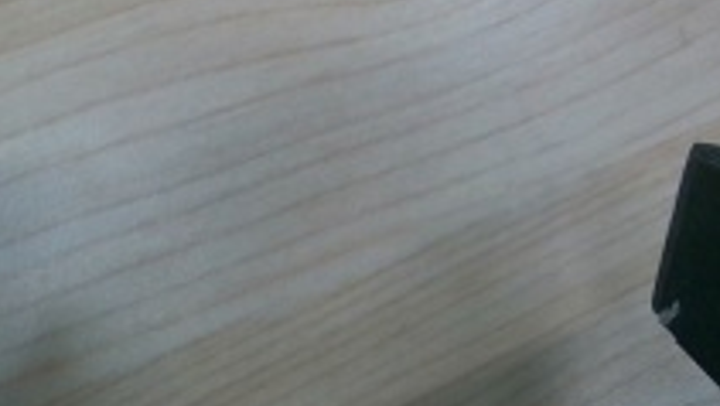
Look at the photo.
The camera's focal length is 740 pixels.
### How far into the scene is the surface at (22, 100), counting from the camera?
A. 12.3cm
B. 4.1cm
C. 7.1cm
A

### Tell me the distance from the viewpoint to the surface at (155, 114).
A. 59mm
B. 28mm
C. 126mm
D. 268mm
C

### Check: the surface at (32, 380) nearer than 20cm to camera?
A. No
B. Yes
B

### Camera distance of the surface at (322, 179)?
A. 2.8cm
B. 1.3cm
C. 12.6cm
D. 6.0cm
C

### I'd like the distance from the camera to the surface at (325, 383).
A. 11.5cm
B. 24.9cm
A

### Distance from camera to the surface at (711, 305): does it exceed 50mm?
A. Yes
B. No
A

